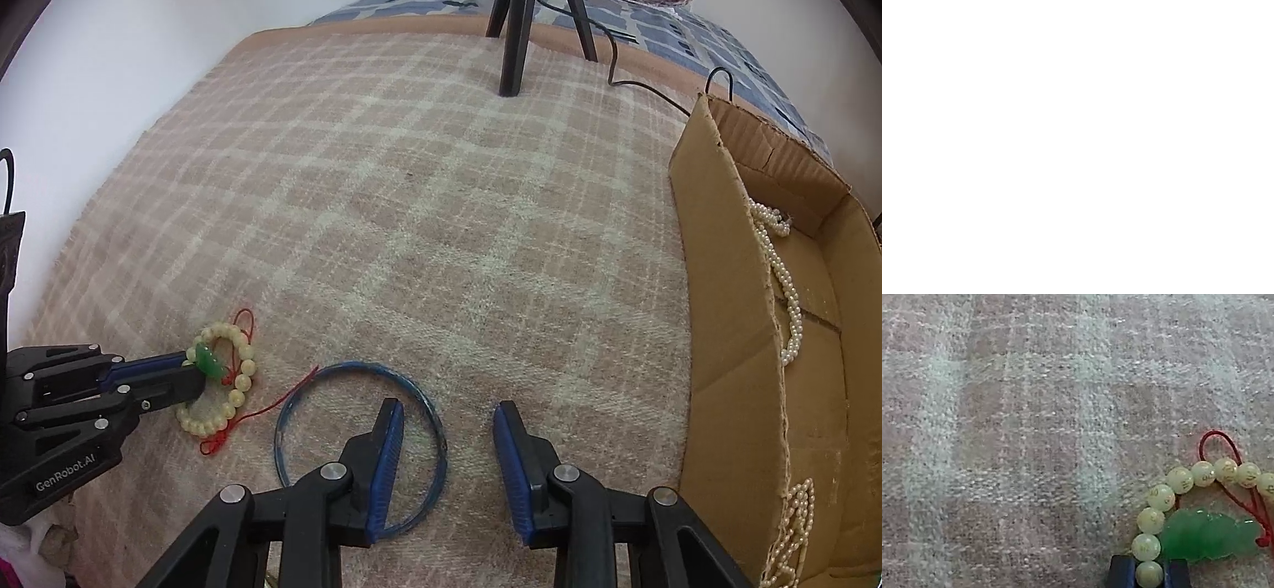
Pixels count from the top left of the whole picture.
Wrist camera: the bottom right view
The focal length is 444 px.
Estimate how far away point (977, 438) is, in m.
0.121
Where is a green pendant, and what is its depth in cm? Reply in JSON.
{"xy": [1212, 535], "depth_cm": 12.1}
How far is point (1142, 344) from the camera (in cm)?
14.9
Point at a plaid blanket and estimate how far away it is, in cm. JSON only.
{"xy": [893, 351], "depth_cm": 12.3}
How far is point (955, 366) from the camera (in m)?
0.128
